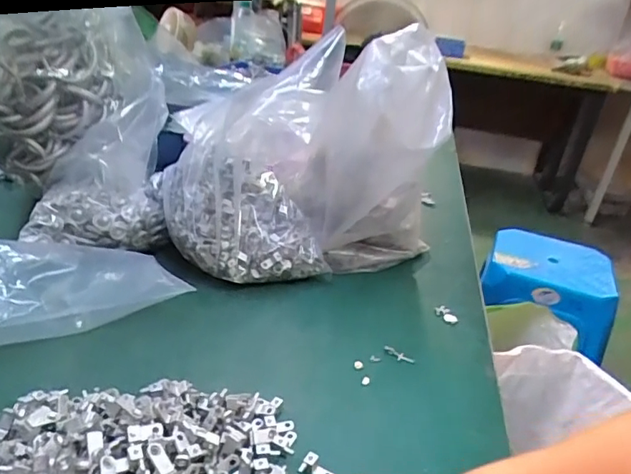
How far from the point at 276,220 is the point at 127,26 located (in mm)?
917

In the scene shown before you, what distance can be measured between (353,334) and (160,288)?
0.625 ft

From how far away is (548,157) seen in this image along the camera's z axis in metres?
2.537

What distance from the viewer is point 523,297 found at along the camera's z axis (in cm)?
115.3

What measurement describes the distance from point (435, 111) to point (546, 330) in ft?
1.280

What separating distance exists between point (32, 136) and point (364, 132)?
393 millimetres

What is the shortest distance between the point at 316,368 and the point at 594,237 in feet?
7.479

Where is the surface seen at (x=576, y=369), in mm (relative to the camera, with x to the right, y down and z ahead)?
(324, 164, 640)

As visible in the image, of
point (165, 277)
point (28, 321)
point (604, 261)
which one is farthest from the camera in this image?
point (604, 261)

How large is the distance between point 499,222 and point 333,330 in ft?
6.395

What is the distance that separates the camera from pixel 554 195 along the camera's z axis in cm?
228.1

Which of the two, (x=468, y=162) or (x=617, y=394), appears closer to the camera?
(x=617, y=394)

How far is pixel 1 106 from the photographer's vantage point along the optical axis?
0.582 metres

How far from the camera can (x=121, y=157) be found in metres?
0.593

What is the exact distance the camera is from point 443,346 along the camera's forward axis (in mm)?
517

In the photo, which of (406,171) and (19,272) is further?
(406,171)

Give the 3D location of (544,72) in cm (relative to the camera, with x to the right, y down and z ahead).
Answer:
(83.0, -59.6, 187.1)

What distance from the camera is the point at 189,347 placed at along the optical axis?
48.3 centimetres

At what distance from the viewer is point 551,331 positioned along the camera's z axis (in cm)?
74.6

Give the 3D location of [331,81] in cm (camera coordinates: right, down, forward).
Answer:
(1.7, -16.7, 55.7)

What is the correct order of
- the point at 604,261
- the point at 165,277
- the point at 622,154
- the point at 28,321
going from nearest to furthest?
the point at 28,321 → the point at 165,277 → the point at 604,261 → the point at 622,154

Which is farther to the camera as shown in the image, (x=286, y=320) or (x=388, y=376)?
(x=286, y=320)

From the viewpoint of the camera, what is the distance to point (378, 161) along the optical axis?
0.544 m
